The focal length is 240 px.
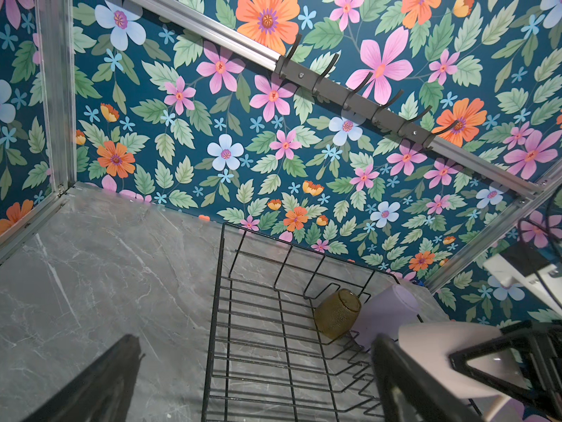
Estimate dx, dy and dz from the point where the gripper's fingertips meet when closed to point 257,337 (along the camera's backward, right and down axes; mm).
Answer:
(-350, -36, 174)

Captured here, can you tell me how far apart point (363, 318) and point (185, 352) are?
0.354 metres

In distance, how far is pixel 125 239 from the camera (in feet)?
1.533

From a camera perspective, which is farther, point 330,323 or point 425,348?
point 330,323

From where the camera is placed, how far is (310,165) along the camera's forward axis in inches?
24.80

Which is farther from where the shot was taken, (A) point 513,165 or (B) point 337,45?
(A) point 513,165

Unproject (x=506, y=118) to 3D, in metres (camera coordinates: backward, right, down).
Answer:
(-0.627, 0.535, -0.207)

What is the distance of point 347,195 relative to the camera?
27.41 inches

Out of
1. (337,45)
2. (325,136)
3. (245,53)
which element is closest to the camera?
(245,53)

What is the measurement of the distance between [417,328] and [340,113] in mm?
435

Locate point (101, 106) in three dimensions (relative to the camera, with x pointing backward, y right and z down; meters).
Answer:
(-0.477, -0.392, -0.215)

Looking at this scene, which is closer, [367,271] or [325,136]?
[325,136]

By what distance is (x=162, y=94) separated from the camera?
485mm

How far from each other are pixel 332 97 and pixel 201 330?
1.634 ft

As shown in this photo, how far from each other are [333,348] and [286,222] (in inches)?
12.93

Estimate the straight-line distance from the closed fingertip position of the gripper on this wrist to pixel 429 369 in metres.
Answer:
0.308

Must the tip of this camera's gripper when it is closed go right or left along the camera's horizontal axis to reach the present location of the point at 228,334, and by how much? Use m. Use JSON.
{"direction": "left", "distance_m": 0.086}

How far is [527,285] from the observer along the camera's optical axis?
27.9cm

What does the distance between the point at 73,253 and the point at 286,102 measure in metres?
0.513

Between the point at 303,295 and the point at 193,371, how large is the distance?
29.8cm

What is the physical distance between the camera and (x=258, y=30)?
17.91 inches

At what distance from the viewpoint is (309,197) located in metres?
0.679

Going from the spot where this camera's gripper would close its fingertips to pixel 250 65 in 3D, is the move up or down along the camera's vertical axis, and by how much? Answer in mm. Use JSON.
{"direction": "up", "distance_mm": 334}

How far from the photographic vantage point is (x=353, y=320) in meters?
0.471

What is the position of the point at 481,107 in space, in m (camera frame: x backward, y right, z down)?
(-0.603, 0.461, -0.226)

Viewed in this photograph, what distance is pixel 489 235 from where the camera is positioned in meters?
0.813

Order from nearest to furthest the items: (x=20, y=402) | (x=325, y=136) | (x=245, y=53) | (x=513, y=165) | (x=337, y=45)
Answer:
(x=20, y=402) → (x=245, y=53) → (x=337, y=45) → (x=325, y=136) → (x=513, y=165)
